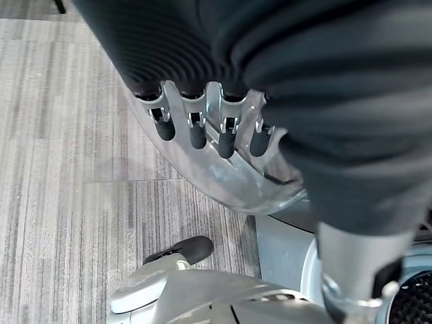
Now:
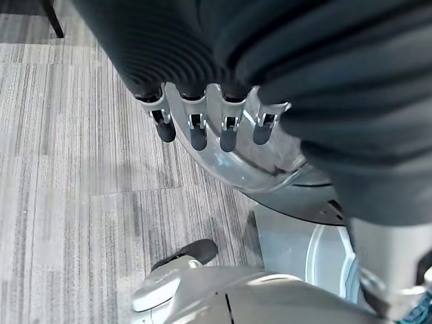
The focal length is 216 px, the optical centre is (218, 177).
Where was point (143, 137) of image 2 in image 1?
[142, 124]
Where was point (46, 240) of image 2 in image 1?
[38, 227]
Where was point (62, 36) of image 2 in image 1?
[64, 11]
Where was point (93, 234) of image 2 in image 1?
[86, 223]
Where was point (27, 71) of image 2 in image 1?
[27, 49]
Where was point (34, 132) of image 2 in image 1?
[30, 114]
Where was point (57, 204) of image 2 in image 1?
[51, 190]
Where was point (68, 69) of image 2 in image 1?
[69, 48]
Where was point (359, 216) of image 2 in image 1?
on the gripper
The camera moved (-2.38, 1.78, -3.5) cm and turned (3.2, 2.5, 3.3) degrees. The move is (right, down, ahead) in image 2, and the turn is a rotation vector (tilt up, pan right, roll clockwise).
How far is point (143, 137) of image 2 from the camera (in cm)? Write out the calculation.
Match in image 1: (142, 124)
Lens distortion: small
Corrected for the turn = (142, 124) rotated by (-3.2, -2.5, -3.3) degrees = (130, 141)
Disparity in x = 130 − 143 = -13 px
Pixels from centre = 130 − 218 = -88 px
Depth = (focal length × move right − pixels from centre × move ahead) ÷ disparity = (216 × (-2.38) − (-88) × (-3.5)) ÷ (-13) = (-514.08 − 308) ÷ (-13) = -822.08 ÷ (-13) = 63.2 cm
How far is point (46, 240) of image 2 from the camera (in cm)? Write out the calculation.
Match in image 1: (38, 227)
Lens distortion: small
Corrected for the turn = (38, 227) rotated by (-3.2, -2.5, -3.3) degrees = (22, 253)
Disparity in x = 22 − 46 = -24 px
Pixels from centre = 22 − 218 = -196 px
Depth = (focal length × move right − pixels from centre × move ahead) ÷ disparity = (216 × (-2.38) − (-196) × (-3.5)) ÷ (-24) = (-514.08 − 686) ÷ (-24) = -1200.08 ÷ (-24) = 50.0 cm
